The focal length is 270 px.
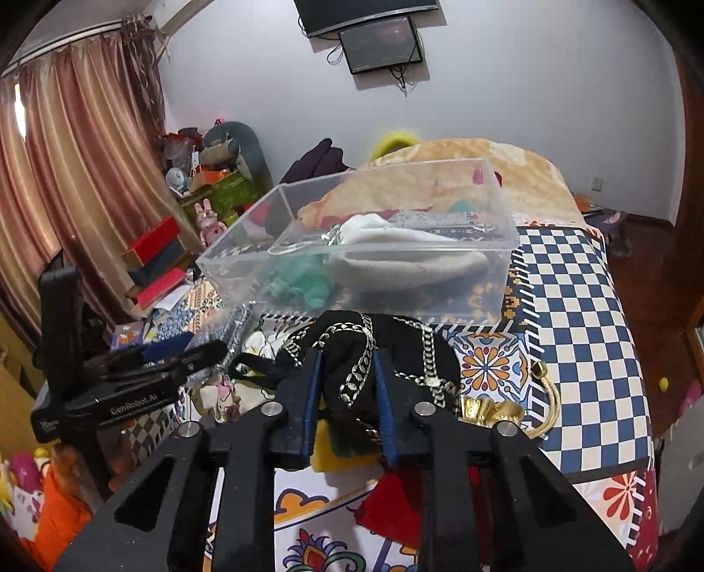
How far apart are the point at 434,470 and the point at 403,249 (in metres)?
0.119

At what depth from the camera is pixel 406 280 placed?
6.62 inches

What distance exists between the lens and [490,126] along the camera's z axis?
3.682 ft

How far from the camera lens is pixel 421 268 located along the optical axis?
0.156 m

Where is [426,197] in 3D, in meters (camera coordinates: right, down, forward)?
(0.090, -0.103, 0.276)

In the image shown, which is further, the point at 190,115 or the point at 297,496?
the point at 190,115

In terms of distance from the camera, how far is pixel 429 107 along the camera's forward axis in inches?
46.38

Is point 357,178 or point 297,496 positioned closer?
point 297,496

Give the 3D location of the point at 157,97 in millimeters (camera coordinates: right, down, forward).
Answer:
(-1484, -1544, 1352)

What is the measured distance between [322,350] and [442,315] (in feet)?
0.333

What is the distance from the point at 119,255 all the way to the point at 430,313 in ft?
6.003

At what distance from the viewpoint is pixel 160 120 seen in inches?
57.59

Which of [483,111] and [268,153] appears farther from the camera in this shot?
[268,153]

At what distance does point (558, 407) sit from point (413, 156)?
2.558 feet

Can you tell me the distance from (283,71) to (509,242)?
5.808ft

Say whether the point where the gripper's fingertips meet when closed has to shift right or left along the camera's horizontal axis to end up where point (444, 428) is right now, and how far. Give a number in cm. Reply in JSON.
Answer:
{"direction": "right", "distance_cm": 2.7}

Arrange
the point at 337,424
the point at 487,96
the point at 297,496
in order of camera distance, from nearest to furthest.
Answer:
1. the point at 337,424
2. the point at 297,496
3. the point at 487,96

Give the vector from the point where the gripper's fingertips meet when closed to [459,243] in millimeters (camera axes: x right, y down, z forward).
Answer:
(61, -62, 7)

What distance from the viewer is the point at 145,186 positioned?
4.503ft

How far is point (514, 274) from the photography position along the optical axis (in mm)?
203

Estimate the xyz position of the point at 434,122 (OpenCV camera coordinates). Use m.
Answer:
(0.499, -0.934, 1.227)

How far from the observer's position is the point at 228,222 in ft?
3.380

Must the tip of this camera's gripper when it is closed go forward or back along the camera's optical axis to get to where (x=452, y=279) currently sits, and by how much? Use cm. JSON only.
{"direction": "forward", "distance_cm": 2.6}

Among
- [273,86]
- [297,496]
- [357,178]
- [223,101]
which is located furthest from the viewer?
[223,101]

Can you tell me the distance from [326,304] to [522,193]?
608 mm

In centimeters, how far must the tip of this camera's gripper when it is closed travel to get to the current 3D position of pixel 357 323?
2.2

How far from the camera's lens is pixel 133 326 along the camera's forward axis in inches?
31.06
